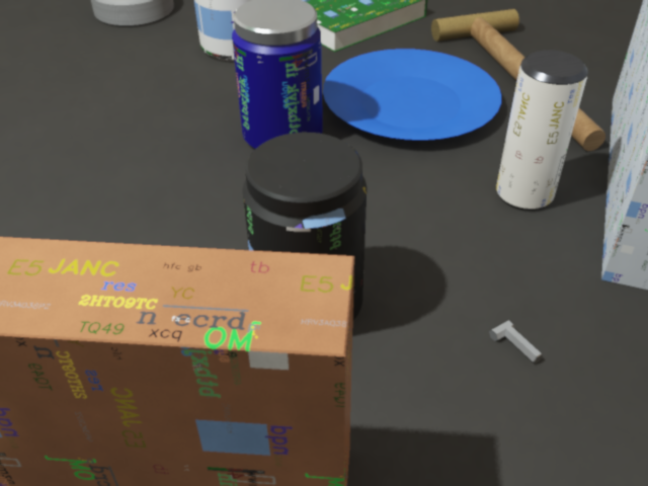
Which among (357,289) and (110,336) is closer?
(110,336)

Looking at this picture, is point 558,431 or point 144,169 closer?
point 558,431

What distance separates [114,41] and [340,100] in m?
0.329

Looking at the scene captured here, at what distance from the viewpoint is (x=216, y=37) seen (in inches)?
31.81

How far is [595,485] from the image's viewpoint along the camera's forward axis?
41.9 cm

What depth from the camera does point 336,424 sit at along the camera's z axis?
1.033 ft

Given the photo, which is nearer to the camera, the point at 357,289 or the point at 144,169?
the point at 357,289

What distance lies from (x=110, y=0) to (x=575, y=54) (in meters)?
0.589

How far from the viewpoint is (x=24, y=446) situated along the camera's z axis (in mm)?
352

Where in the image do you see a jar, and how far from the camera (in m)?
(277, 69), 0.615 m

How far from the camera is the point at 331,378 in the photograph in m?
0.291

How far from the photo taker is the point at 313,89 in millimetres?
648

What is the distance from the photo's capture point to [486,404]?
464mm

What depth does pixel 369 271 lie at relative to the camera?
1.839ft

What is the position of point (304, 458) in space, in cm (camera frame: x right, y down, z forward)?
(-1.0, 10.6, 33.7)

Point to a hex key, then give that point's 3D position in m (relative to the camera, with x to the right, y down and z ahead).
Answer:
(515, 340), at (0.140, 0.071, 0.496)

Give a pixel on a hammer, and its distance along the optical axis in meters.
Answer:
(508, 57), 0.789 meters

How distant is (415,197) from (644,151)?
0.685 ft

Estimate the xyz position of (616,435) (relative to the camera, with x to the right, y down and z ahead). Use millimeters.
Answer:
(192, 127, 444)

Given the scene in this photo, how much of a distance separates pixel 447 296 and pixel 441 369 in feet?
0.237
